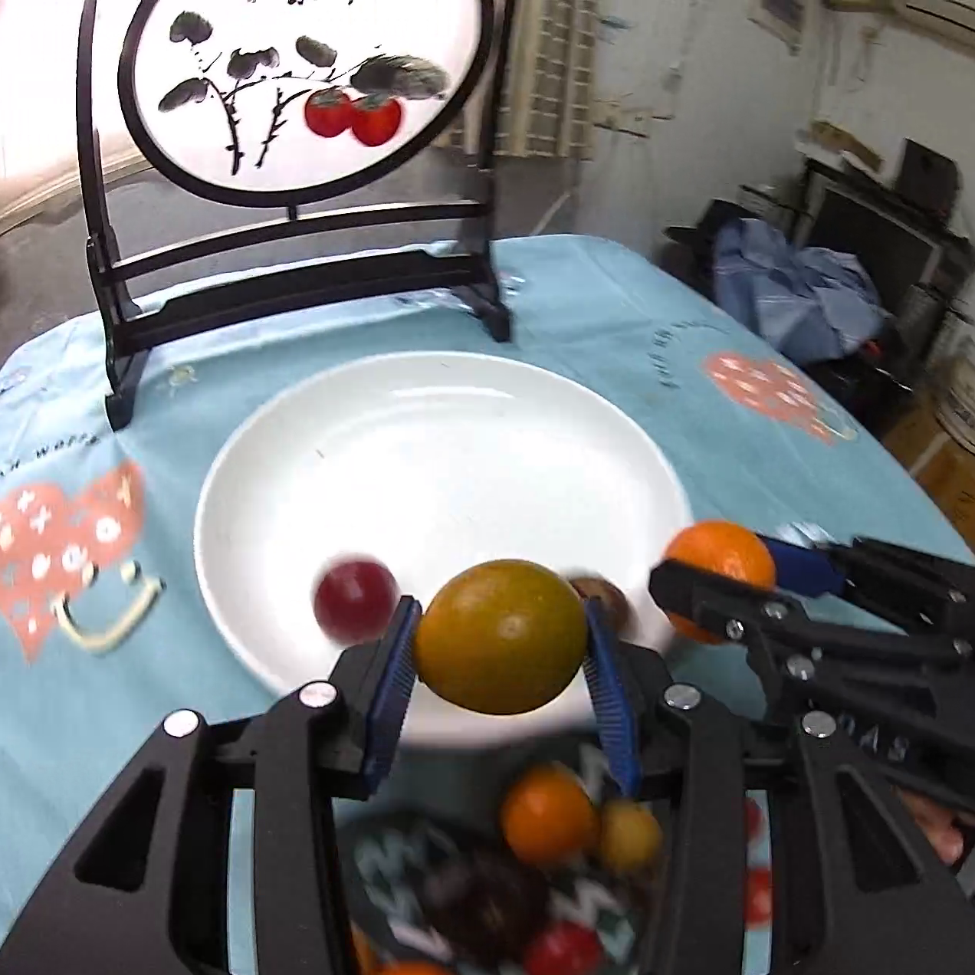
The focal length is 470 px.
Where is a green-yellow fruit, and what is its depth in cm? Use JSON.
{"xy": [500, 635], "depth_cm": 9.7}
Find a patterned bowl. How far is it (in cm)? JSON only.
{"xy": [382, 850], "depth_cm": 13.6}
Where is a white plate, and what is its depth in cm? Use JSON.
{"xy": [437, 460], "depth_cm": 28.2}
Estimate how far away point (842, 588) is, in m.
0.138
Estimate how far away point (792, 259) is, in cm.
95.5
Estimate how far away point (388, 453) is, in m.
0.281
